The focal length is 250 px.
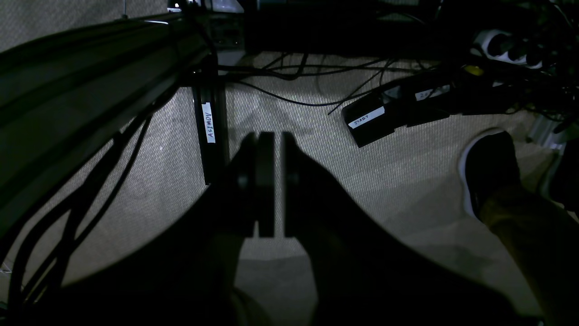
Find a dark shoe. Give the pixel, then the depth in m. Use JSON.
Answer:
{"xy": [491, 168], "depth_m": 0.624}

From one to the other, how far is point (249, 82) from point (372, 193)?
0.446 metres

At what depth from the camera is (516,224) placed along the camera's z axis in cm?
54.4

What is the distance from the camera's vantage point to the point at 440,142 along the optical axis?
0.622 meters

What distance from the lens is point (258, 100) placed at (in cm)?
56.5

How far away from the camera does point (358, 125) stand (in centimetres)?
56.9

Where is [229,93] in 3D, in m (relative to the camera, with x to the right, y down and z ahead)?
(-0.133, -0.157, 0.555)

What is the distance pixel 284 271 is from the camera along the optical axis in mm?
847

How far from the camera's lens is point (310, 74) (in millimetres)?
543

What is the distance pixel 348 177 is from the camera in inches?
26.57

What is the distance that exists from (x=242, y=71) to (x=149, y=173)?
0.371 m

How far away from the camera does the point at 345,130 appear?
1.983ft

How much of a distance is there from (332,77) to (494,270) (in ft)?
3.111

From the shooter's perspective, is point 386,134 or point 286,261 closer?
point 386,134

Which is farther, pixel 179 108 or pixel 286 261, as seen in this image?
pixel 286 261

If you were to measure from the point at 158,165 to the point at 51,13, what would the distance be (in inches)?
15.00

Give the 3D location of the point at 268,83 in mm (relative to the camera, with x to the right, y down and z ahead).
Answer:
(-45, -178, 553)
